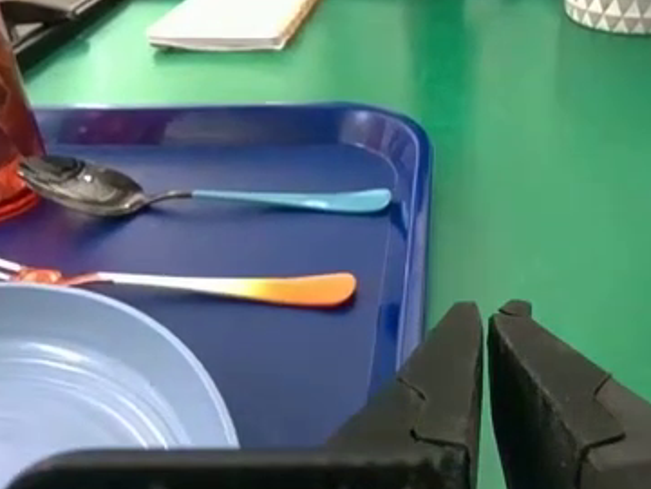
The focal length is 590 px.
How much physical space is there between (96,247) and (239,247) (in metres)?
0.084

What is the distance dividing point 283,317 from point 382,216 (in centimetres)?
9.6

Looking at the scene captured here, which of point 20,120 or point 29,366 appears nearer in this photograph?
point 29,366

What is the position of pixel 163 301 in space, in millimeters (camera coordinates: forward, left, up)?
(318, 80, -29)

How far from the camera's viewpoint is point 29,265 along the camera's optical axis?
1.178 feet

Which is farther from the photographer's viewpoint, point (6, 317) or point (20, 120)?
point (20, 120)

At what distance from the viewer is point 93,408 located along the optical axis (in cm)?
25.1

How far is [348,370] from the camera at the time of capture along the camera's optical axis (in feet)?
0.863

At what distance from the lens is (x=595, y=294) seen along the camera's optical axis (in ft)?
0.938

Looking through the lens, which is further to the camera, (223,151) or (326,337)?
(223,151)

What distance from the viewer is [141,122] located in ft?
1.544

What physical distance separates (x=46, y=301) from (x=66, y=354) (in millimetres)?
23

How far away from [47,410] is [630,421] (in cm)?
24.5

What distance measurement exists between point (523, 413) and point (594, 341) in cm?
21.3

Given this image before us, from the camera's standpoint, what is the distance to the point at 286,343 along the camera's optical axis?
282 millimetres

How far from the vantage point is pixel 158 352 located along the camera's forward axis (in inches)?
9.51

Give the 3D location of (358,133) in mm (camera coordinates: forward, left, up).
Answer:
(431, -26, 82)

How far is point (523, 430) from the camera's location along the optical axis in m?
0.076

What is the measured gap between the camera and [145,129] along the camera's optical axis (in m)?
0.472

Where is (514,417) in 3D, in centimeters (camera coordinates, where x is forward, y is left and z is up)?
(8.0, -2.7, -2.4)
